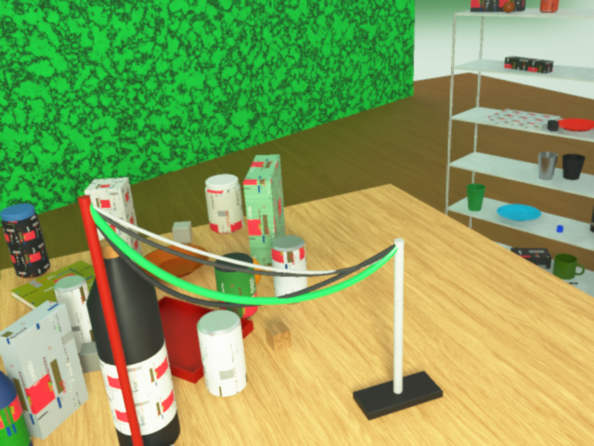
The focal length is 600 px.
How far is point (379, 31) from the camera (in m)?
5.359
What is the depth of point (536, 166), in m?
2.607
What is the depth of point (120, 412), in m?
0.807
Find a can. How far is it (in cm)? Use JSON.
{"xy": [289, 258], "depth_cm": 113.1}
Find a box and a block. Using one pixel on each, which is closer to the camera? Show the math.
Box: pixel (264, 205), depth ≈ 126.9 cm
Block: pixel (89, 358), depth ≈ 100.6 cm
Depths: 100.6 < 126.9
Closer to the camera: block
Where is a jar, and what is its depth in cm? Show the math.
Position in the image: (25, 241)
Edges: (15, 205), (35, 276)
Span in pixels = √((35 − 15)² + (276 − 205)²) = 74 px
Physical span ≈ 16.1 cm
Depth = focal length × physical span ÷ span in pixels = 600 × 16.1 ÷ 74 = 130.5 cm
